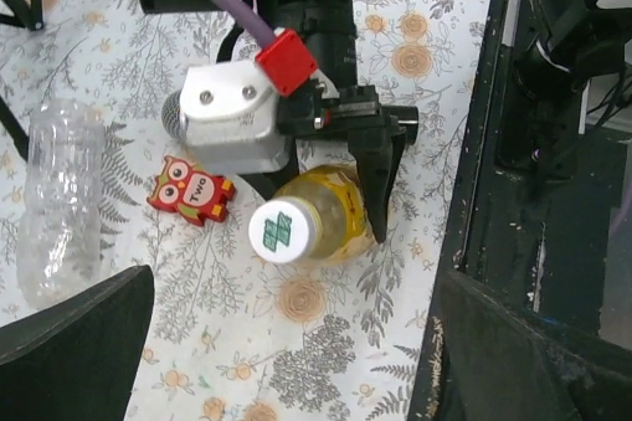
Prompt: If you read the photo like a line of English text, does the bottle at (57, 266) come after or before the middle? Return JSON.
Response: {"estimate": "before"}

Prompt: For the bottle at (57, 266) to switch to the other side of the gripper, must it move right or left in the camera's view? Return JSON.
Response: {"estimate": "right"}

